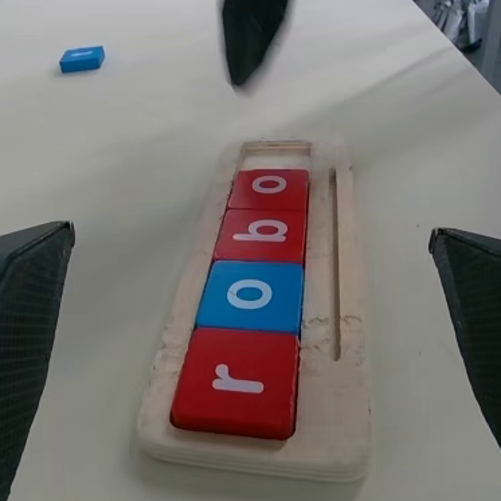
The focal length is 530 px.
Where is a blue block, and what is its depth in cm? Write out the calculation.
Position in the image: (246, 294)
Endpoints: (204, 291), (302, 300)
Apparent size = √((302 − 204)² + (300 − 291)²) = 98 px
Real size ≈ 2.9 cm
Depth = focal length × real size ÷ apparent size = 530 × 2.9 ÷ 98 = 15.7 cm
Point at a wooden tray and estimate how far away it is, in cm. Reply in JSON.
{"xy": [327, 449], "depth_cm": 12.0}
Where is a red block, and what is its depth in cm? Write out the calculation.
Position in the image: (237, 388)
Endpoints: (180, 379), (295, 387)
Apparent size = √((295 − 180)² + (387 − 379)²) = 115 px
Real size ≈ 2.9 cm
Depth = focal length × real size ÷ apparent size = 530 × 2.9 ÷ 115 = 13.4 cm
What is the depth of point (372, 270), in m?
0.176
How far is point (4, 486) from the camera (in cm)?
7.0
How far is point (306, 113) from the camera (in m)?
0.281
